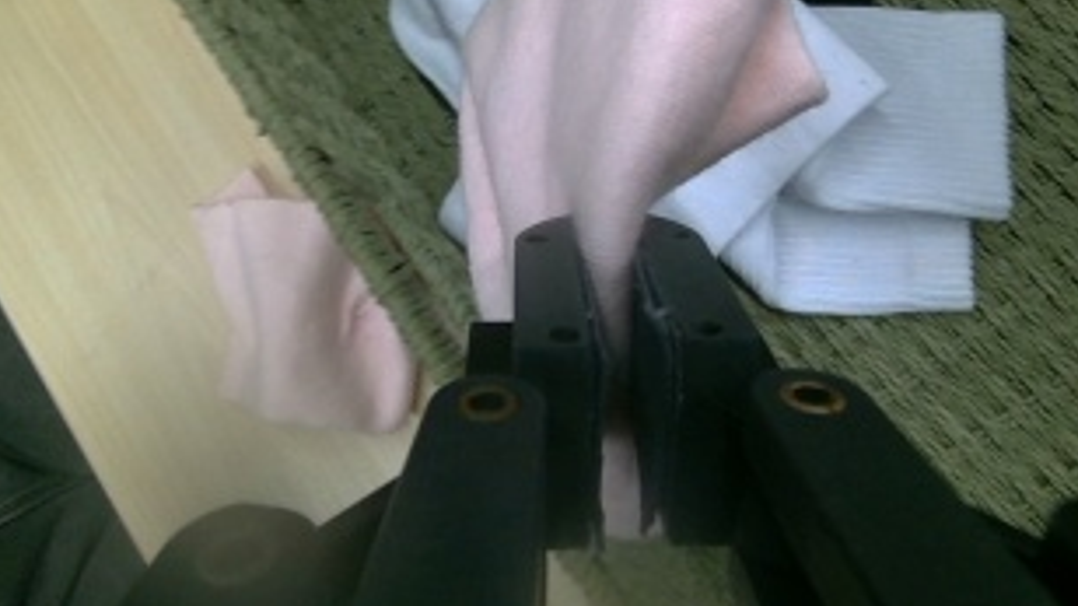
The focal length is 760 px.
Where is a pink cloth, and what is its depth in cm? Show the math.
Position in the image: (320, 373)
Edge pixels: (290, 202), (325, 426)
Apparent size = sqrt((325 - 290)^2 + (426 - 202)^2) = 227 px
Physical size: about 8.3 cm
Depth = focal length * physical size / apparent size = 760 * 8.3 / 227 = 27.8 cm
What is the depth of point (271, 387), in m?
0.272
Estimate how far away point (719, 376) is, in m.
0.078
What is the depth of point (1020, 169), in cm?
25.3
